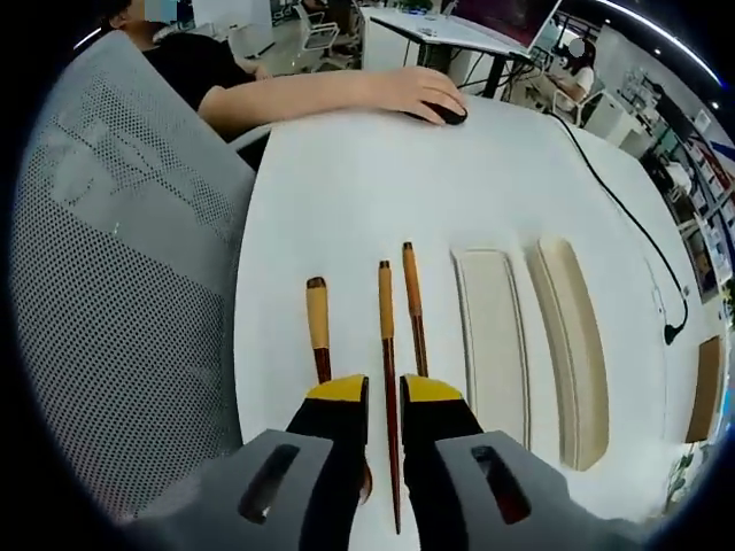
<question>which one closer to camera, the spoon or the spot at (472, 277)?</question>
<answer>the spoon</answer>
<question>What is the depth value of the spot at (558, 394)?</question>
<answer>around 15.1 cm</answer>
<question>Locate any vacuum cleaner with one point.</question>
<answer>not in frame</answer>
<question>What is the true 3D distance from the spot at (247, 168) to the spot at (277, 122)?</question>
<answer>around 11.2 cm</answer>
<question>what depth is the case tray at (492, 344) at</question>
<answer>around 17.1 cm</answer>
